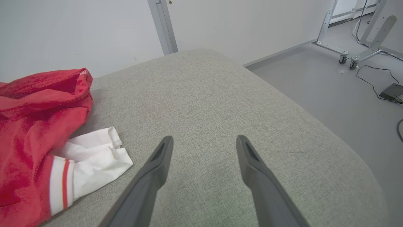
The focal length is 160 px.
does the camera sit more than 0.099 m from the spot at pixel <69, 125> Yep
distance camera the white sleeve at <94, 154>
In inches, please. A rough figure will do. 8 in, roughly.
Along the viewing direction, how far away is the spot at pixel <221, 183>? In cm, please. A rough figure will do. 18 cm.
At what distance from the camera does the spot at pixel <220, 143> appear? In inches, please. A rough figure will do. 8 in.
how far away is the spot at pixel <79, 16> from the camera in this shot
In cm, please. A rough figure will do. Roughly 41 cm.
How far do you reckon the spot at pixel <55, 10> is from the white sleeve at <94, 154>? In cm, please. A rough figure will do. Just about 44 cm.
